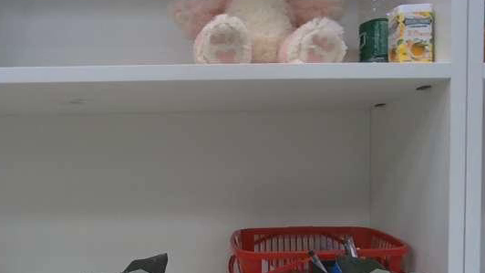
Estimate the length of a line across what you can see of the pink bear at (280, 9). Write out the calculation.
Physical span ≈ 24.2 cm
Edges: (174, 10), (342, 9)
Span in pixels = √((342 - 174)² + (10 - 9)²) = 168 px
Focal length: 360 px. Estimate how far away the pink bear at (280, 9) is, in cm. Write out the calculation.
Distance from the camera = focal length · physical span / span in pixels = 360 · 24.2 / 168 = 51.9 cm
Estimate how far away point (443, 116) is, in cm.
42.2
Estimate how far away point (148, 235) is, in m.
0.649
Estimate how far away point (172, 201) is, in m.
0.648
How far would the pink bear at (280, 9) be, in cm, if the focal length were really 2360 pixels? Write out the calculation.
Distance from the camera = focal length · physical span / span in pixels = 2360 · 24.2 / 168 = 340.0 cm
